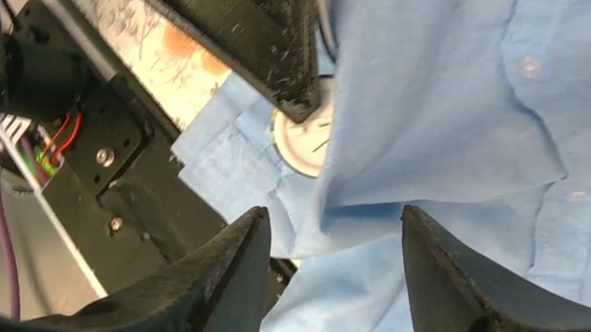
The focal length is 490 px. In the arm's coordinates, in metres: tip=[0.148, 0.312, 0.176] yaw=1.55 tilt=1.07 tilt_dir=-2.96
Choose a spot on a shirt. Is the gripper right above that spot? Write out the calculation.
Shirt: pixel (575, 18)
Spot straight below the gripper: (431, 228)
Offset right in the image ≈ 0.083 m
Offset up in the image ≈ 0.098 m
Image right, in the arm's axes = (cos(yaw), sin(yaw)) = (cos(1.55), sin(1.55)) = (0.021, 1.000)
Image up, in the arm's axes = (-sin(yaw), cos(yaw)) = (-1.000, 0.021)
Move = offset right × image right + offset up × image up = 0.083 × (0.021, 1.000) + 0.098 × (-1.000, 0.021) = (-0.096, 0.085) m
Target = tip + move = (0.148, 0.312) + (-0.096, 0.085) = (0.052, 0.397) m
Distance to move = √((-0.096)² + 0.085²) = 0.128 m
Lined up (within 0.02 m)? 0.128 ≥ 0.02, so no
